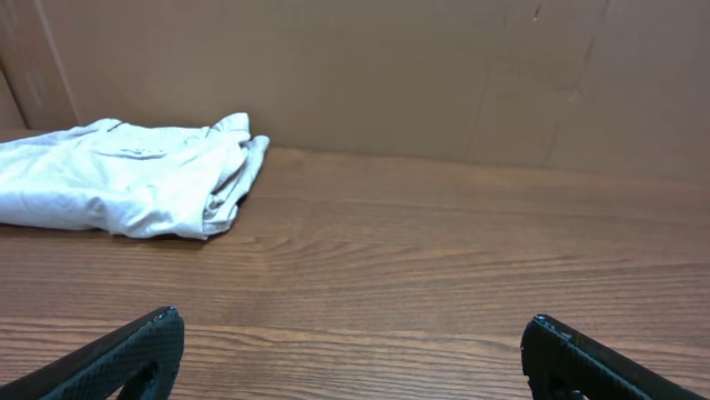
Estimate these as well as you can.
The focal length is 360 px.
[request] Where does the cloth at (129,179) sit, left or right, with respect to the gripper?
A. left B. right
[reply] A
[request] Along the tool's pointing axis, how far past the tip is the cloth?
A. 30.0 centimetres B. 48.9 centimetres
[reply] A
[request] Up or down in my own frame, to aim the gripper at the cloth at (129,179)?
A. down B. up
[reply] A
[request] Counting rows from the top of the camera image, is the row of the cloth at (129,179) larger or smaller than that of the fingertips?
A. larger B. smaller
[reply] B
